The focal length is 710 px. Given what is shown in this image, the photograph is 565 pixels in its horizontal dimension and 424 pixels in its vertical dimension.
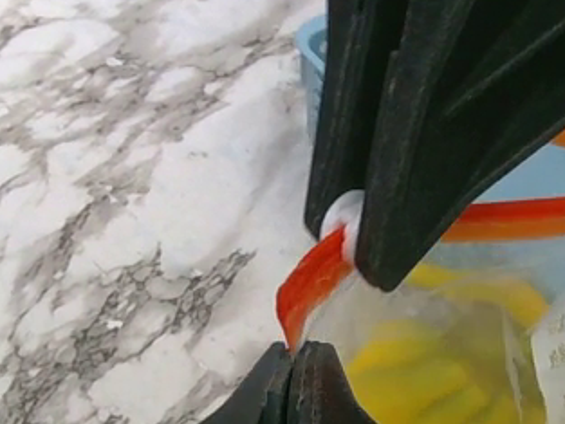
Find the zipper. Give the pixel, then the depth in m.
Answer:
(542, 212), 0.189 m

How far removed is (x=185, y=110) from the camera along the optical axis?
49.4 cm

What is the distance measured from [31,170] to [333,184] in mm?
356

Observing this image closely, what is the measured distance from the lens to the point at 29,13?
1.780 feet

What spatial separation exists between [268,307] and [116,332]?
3.40 inches

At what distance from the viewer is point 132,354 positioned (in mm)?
393

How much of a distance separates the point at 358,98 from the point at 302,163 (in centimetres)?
33.1

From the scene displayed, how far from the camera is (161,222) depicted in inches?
17.40

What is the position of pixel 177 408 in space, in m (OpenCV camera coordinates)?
(-0.056, 0.105, 0.376)

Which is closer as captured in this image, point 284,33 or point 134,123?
point 134,123

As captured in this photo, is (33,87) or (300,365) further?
(33,87)

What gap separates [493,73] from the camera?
137mm

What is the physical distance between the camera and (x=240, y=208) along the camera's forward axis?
0.450 meters

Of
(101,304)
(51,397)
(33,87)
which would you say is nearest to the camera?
(51,397)

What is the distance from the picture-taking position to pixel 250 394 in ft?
0.358

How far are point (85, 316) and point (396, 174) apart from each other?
1.011 feet

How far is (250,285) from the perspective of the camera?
0.419 meters

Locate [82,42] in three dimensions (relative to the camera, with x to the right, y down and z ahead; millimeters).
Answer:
(-143, -120, 528)
